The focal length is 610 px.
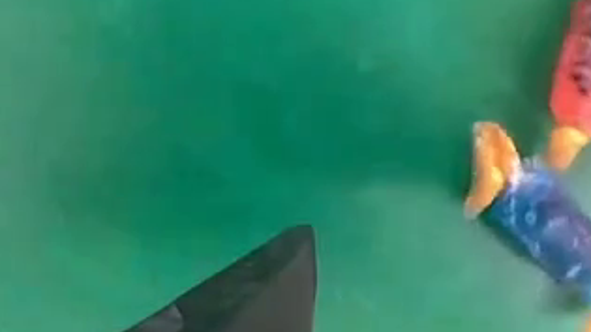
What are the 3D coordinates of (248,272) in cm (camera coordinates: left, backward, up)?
(0.6, -8.5, -1.4)

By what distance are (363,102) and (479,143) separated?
26 mm

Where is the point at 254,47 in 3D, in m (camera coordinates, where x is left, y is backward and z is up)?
(0.007, -0.119, 0.023)

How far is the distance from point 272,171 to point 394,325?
0.141 ft

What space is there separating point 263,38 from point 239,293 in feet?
0.185

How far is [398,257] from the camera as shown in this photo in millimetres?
129

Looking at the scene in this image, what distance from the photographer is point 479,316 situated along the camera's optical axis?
0.434ft

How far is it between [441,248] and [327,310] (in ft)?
0.090

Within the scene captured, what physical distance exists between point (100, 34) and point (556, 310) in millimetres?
112

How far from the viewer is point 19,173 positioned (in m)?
0.122

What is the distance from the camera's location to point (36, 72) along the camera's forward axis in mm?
119

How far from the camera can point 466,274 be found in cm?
13.0

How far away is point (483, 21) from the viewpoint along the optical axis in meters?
0.119

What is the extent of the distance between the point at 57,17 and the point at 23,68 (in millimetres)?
11

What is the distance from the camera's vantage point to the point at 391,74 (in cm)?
12.1

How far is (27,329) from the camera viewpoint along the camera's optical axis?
0.421ft

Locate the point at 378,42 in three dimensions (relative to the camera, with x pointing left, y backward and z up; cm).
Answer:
(-1.7, -12.0, 2.5)

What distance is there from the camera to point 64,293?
0.127 metres
